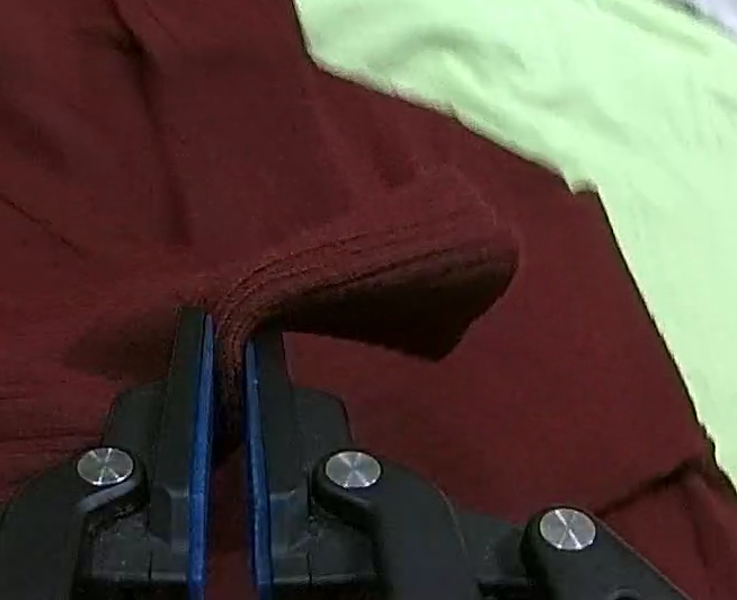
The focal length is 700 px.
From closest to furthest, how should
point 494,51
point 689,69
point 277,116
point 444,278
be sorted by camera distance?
point 444,278, point 277,116, point 494,51, point 689,69

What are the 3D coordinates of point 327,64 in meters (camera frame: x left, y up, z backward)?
(0.019, 0.118, -0.337)

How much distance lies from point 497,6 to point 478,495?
13.05 inches

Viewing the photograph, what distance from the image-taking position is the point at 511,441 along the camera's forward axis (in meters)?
0.269

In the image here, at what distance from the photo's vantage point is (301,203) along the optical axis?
0.277m

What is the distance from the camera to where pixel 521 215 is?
340 mm

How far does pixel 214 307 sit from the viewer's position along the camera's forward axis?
0.392 feet

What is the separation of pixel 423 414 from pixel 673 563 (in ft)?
0.467

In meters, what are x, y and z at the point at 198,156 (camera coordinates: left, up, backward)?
(0.065, 0.055, -0.257)

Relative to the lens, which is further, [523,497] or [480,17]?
[480,17]

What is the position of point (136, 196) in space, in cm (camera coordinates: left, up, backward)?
(8.1, 3.5, -23.3)

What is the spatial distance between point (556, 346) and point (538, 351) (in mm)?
12

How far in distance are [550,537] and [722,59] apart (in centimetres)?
72.7

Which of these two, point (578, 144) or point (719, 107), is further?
point (719, 107)

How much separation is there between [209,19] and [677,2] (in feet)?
1.893

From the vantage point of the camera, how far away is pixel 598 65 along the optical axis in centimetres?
48.5

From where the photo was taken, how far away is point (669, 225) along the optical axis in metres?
0.440

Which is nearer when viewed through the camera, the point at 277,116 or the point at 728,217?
the point at 277,116

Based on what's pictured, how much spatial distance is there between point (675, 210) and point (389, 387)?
0.305 meters

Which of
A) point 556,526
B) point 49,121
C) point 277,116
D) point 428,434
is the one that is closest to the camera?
point 556,526

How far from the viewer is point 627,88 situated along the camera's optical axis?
496 millimetres

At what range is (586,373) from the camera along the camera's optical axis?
304 millimetres

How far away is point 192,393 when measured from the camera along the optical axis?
0.319 ft
